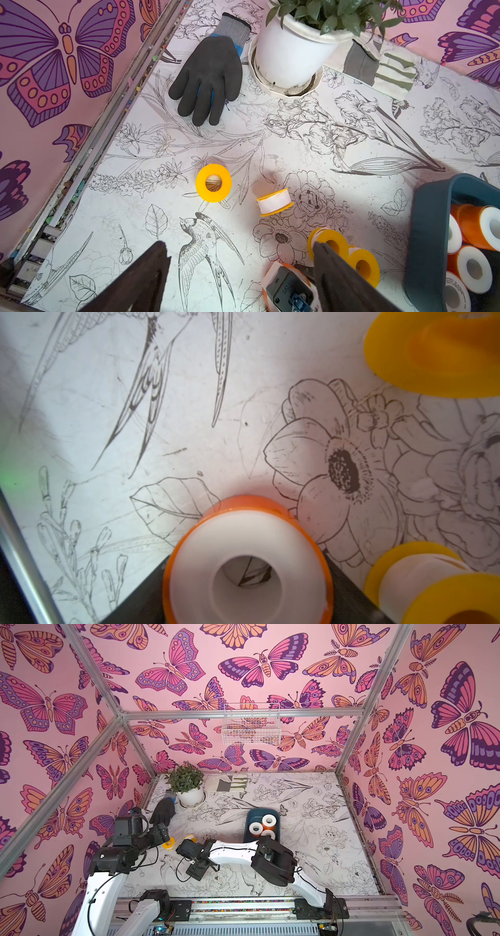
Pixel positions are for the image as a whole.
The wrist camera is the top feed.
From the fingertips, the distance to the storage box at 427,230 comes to 39.1 cm.
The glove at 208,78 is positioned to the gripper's left.
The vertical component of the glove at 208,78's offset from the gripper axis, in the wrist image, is 5.6 cm up.
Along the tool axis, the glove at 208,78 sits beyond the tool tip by 29.1 cm.
